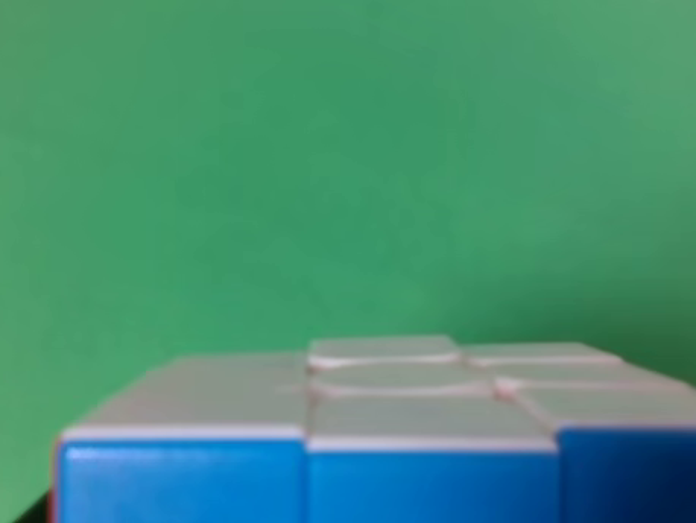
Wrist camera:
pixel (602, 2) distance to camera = 39.7 centimetres
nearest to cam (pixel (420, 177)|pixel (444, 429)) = Pixel (444, 429)
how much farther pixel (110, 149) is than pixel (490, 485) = 27.7 centimetres
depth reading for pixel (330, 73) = 37.4 centimetres
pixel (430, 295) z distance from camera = 34.3 centimetres
